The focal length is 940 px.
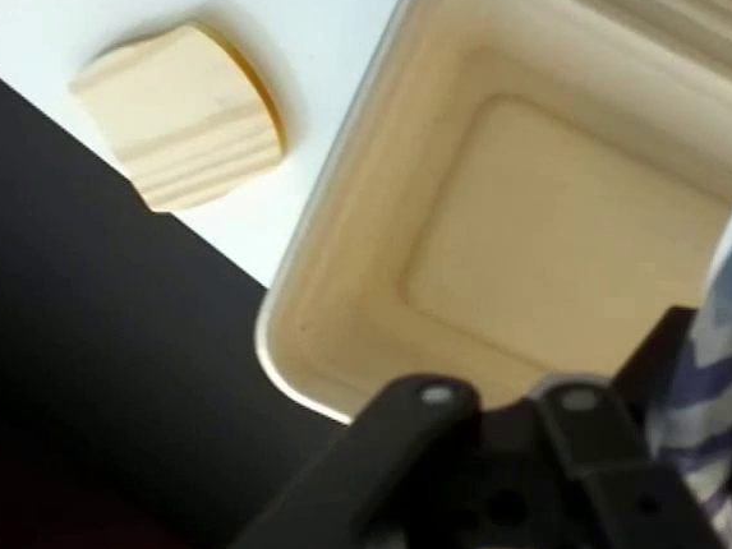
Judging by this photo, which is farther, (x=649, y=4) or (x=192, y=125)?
(x=192, y=125)

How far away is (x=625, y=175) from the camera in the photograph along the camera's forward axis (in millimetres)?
300

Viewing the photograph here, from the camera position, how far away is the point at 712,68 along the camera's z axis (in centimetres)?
25.0

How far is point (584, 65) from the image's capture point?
28.3 centimetres

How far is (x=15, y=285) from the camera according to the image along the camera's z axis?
74.7cm

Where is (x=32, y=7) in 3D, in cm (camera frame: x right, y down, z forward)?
(-12.0, -9.9, 37.0)

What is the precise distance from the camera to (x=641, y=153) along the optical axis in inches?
11.71

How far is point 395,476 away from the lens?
108mm

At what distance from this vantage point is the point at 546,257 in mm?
307

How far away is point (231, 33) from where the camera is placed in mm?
354

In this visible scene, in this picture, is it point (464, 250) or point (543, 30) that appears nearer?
point (543, 30)

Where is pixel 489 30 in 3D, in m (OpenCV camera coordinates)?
(0.038, -0.074, 0.282)

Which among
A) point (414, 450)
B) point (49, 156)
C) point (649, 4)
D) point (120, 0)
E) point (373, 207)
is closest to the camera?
point (414, 450)

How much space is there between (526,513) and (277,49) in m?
0.264

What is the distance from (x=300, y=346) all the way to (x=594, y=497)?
0.635 feet

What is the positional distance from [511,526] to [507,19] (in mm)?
193

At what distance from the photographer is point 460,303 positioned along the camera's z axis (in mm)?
312

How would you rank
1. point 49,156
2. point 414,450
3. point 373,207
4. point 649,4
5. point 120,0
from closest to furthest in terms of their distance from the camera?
point 414,450
point 649,4
point 373,207
point 120,0
point 49,156

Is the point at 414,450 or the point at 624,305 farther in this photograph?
the point at 624,305

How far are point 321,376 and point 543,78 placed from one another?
11.6 cm

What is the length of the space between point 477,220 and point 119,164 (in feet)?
0.525

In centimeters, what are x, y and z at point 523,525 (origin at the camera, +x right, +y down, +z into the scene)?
(2.0, 3.2, 11.9)

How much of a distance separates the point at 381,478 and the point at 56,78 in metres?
0.316
